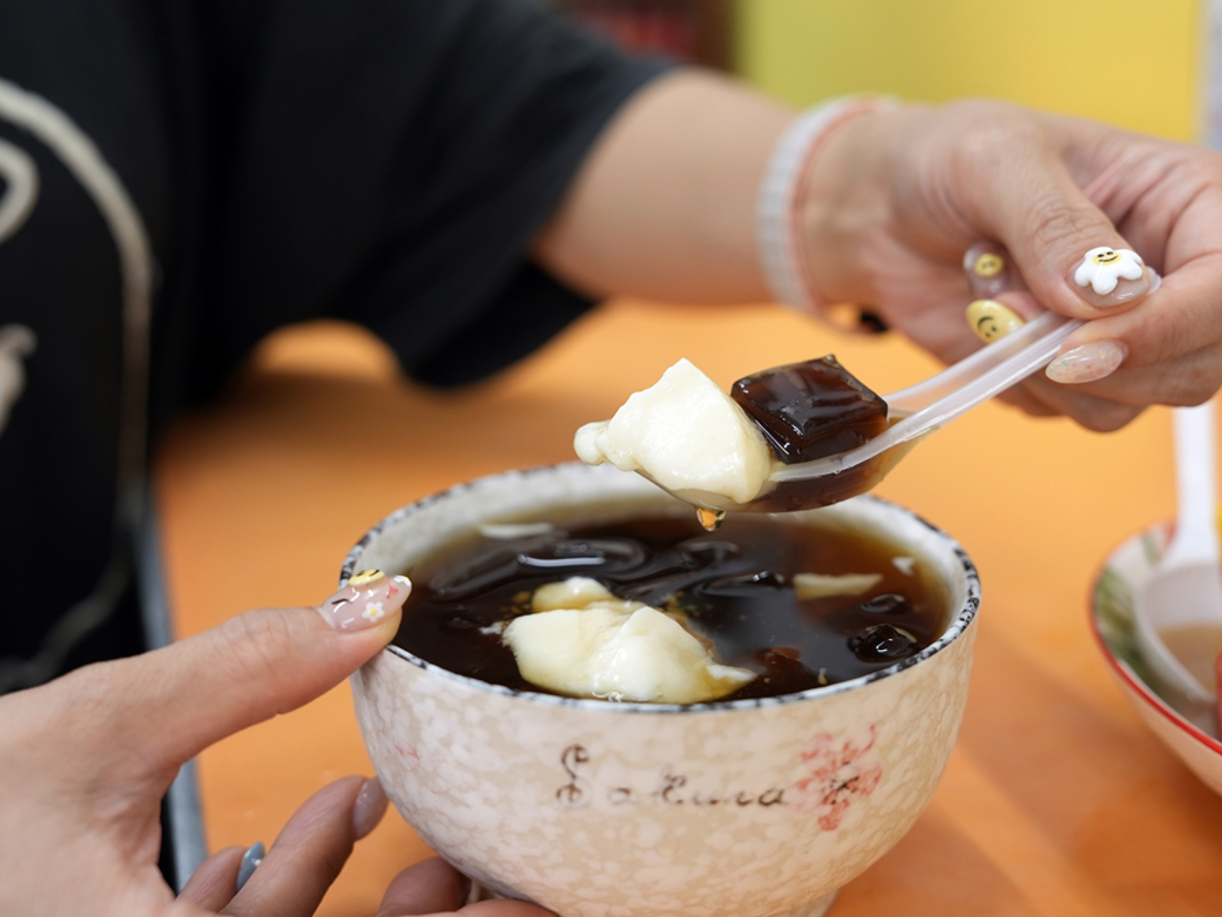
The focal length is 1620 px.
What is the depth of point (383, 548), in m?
0.307
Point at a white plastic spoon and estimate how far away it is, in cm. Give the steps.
Position in the image: (1186, 567)
Edge pixels: (1178, 691), (1200, 405)
Size in pixels = sqrt((1200 - 1178)**2 + (691 - 405)**2) = 287 px
Actual size ~ 6.5 cm
Distance = focal length * actual size / size in pixels = 1620 * 6.5 / 287 = 36.7 cm
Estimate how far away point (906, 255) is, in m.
0.418
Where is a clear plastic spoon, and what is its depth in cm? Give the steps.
Position in the image: (903, 423)
Edge pixels: (713, 510), (1080, 324)
Size in pixels = sqrt((1080 - 713)**2 + (510 - 324)**2) = 411 px
Actual size ~ 8.0 cm
Distance = focal length * actual size / size in pixels = 1620 * 8.0 / 411 = 31.5 cm
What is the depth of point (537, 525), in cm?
33.7
